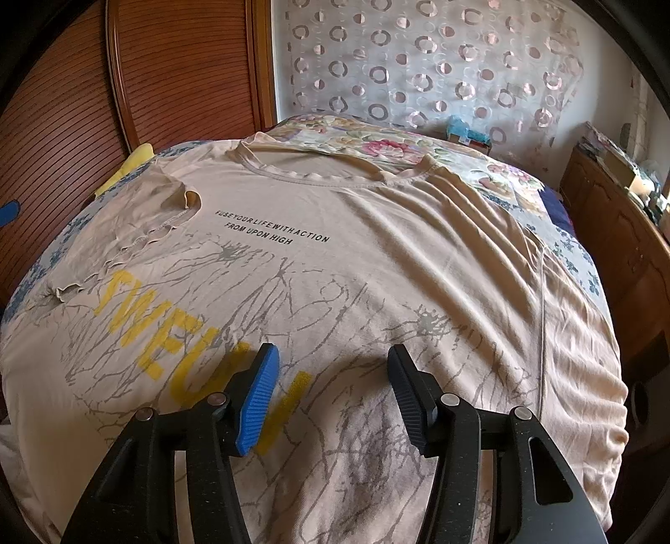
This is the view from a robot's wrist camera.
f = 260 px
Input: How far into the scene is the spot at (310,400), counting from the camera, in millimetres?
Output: 128 millimetres or so.
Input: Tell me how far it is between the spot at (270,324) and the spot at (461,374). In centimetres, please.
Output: It comes to 11.9 centimetres.
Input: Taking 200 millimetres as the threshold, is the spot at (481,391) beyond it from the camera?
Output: nope
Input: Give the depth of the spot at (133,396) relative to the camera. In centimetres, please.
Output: Roughly 11.8 centimetres from the viewpoint.
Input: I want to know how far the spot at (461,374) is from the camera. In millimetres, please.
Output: The depth is 135 millimetres.
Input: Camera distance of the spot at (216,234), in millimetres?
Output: About 212 millimetres from the camera.
